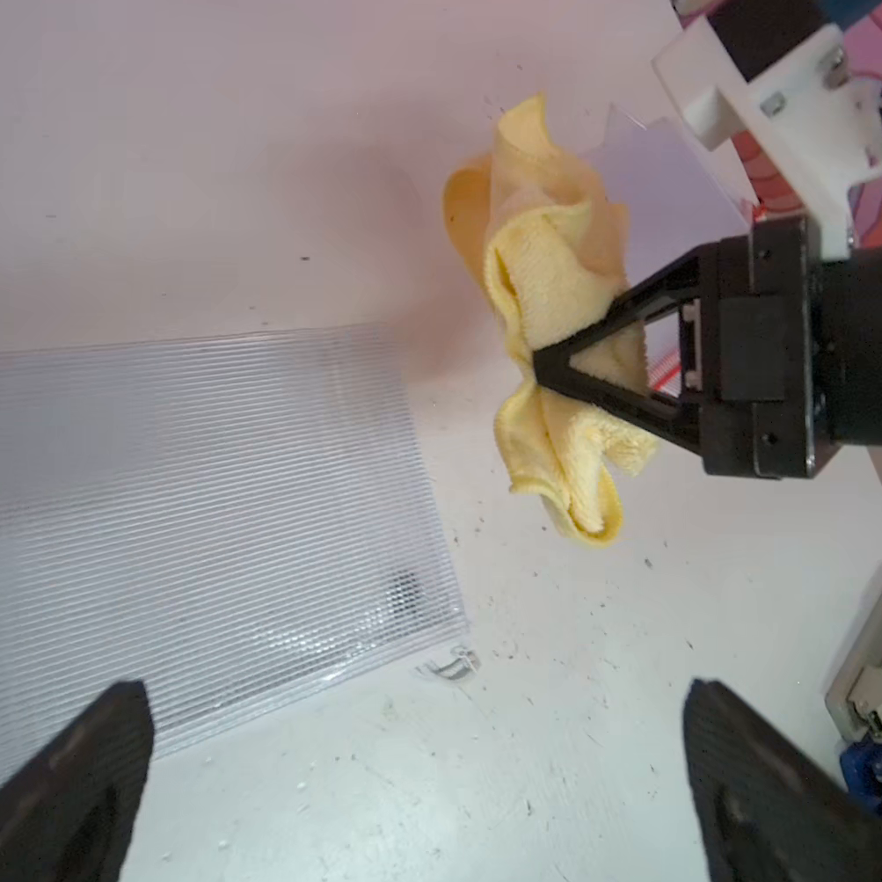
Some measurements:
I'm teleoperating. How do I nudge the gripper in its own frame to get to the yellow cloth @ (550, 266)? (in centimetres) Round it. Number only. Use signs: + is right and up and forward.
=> +5, +3, +14
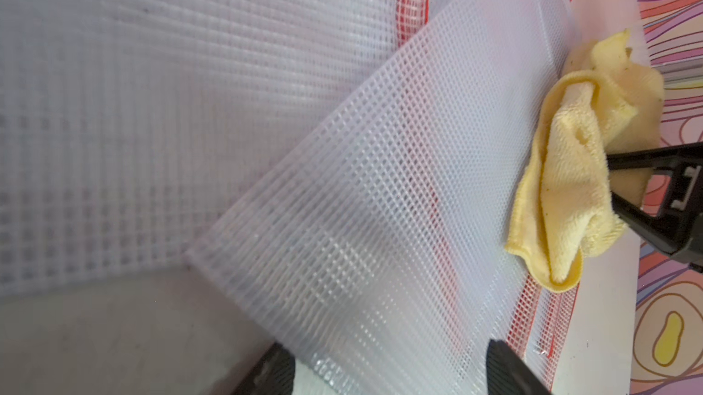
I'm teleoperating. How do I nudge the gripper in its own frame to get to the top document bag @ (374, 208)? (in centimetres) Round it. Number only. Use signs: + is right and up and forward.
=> +0, +3, +4
